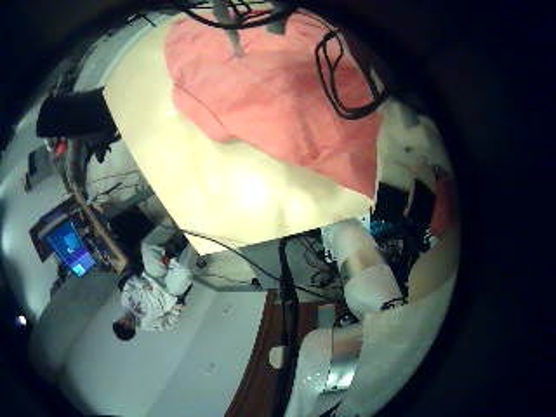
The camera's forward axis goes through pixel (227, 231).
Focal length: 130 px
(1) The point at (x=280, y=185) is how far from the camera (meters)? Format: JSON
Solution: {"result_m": 0.23}
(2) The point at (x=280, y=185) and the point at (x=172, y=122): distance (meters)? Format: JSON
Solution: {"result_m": 0.26}
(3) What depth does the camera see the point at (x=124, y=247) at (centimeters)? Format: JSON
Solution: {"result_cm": 148}
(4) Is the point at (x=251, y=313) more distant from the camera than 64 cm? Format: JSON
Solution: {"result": true}
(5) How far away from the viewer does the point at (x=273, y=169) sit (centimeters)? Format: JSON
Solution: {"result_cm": 21}
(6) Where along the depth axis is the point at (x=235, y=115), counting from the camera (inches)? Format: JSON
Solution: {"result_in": 6}
